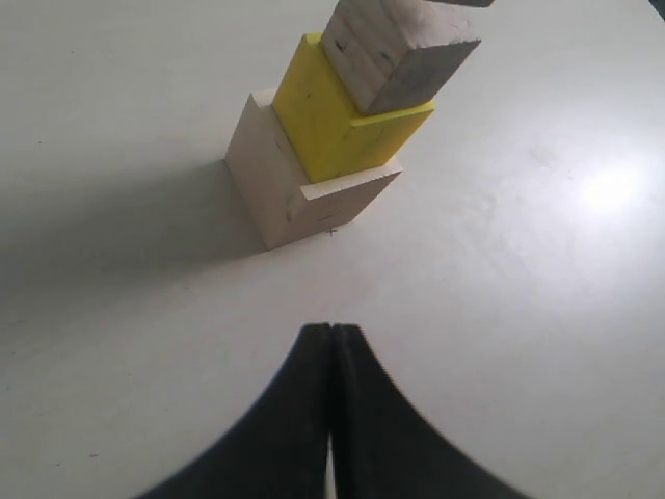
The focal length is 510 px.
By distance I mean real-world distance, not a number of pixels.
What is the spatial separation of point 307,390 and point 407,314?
31.4cm

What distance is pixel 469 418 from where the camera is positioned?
14.79 inches

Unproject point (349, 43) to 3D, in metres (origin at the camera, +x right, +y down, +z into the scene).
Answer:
(0.009, -0.091, 0.254)

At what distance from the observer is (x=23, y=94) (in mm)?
345

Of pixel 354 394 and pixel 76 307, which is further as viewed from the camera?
pixel 76 307

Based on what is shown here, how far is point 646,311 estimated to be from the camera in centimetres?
50.0

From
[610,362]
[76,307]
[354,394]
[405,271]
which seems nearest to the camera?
[354,394]

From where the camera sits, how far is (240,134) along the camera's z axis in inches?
13.70

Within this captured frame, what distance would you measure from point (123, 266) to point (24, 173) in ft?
0.28

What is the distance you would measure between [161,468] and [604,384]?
1.186ft

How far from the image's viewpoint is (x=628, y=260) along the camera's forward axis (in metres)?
0.52

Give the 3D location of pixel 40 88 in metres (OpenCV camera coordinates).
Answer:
(-0.197, -0.094, 0.351)

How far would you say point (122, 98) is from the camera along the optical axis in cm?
37.2

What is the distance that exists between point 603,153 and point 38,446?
586mm

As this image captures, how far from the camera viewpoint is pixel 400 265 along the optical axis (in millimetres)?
407

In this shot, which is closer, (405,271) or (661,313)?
(405,271)

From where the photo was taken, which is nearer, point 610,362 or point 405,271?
point 405,271

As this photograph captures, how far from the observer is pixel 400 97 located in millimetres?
264

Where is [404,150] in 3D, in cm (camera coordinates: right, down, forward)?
(6.7, -6.9, 46.2)

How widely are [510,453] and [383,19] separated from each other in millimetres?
316

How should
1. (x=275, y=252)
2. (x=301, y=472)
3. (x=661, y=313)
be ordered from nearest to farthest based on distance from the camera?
(x=301, y=472) → (x=275, y=252) → (x=661, y=313)

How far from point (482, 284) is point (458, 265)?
1.02 inches

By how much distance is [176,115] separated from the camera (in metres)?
0.38
